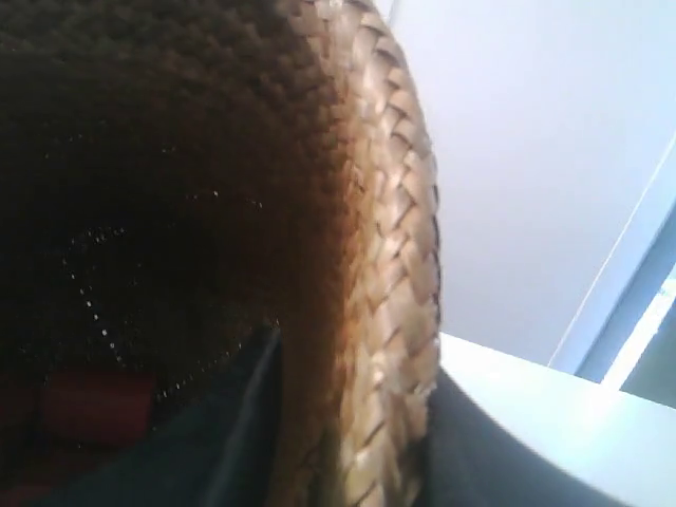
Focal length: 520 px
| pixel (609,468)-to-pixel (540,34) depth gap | 32 cm. |
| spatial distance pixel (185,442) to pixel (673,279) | 118 cm. |
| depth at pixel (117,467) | 6 cm. |
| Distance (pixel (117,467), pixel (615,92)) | 100 cm. |
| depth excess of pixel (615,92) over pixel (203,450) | 82 cm. |
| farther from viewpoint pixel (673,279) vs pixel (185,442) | Pixel (673,279). |
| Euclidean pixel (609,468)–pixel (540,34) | 65 cm. |
